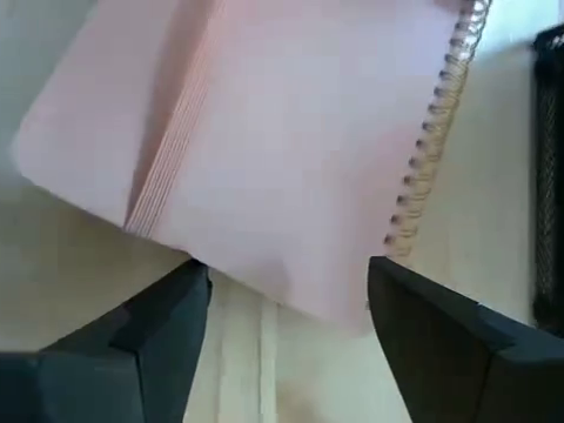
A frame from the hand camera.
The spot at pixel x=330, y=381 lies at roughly 152 mm from the camera.
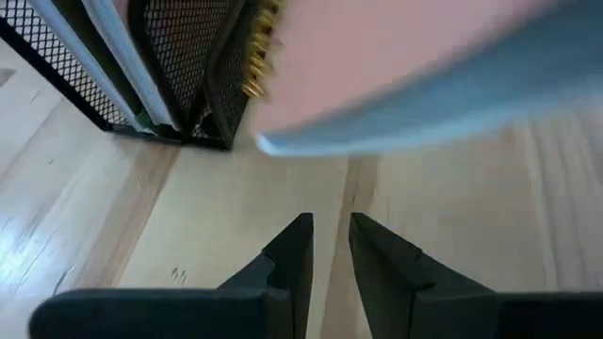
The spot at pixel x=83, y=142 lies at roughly 176 mm from the camera.
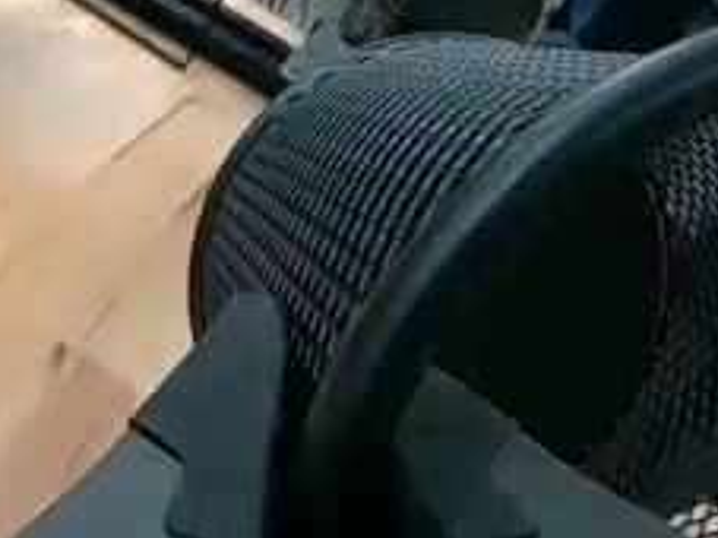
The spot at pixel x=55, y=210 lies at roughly 471 mm from the camera.
